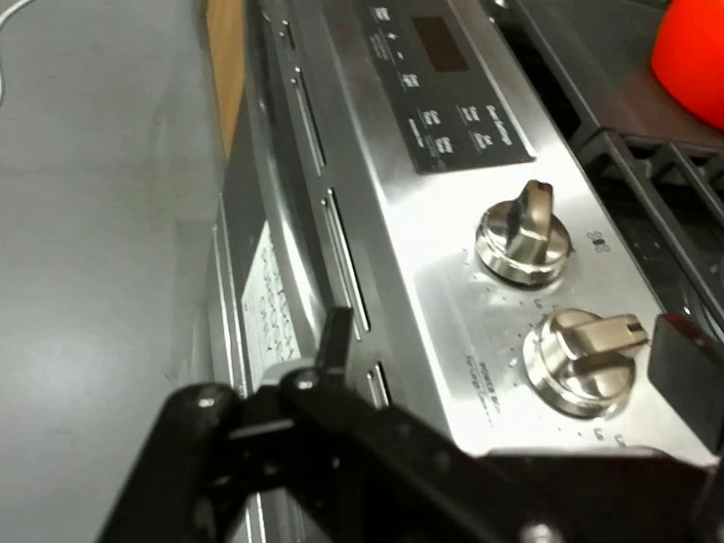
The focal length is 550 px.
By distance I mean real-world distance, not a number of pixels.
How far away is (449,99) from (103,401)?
1017mm

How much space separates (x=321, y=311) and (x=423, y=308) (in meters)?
0.169

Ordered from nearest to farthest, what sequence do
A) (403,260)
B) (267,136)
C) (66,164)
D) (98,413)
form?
(403,260) → (267,136) → (98,413) → (66,164)

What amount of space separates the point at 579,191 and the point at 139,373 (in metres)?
1.074

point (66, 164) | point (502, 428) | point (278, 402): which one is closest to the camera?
point (278, 402)

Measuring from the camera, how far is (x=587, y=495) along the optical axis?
3.34 inches

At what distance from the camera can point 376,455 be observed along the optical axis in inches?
3.40

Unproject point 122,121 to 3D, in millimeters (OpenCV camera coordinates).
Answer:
(-641, -406, 1546)

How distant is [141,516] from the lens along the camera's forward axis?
0.081 m

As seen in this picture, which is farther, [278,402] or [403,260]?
[403,260]

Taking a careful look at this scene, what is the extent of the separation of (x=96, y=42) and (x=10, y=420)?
3.715 ft

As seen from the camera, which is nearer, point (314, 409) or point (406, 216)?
point (314, 409)

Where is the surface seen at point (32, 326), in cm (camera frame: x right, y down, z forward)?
(-66.2, 11.2, 117.3)

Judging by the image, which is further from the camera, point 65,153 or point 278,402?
point 65,153

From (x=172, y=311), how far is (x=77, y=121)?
0.603 metres

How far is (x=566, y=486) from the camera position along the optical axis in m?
0.086

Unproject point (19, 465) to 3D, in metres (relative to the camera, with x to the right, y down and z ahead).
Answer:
(-0.600, 0.343, 1.026)

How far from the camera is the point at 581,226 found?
0.317 meters

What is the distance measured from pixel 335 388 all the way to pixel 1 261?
1.345 meters

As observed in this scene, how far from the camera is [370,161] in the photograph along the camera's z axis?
1.103 feet

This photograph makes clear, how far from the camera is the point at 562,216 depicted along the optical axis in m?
0.323

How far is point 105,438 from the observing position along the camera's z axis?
43.09 inches

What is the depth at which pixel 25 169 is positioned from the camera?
53.98 inches
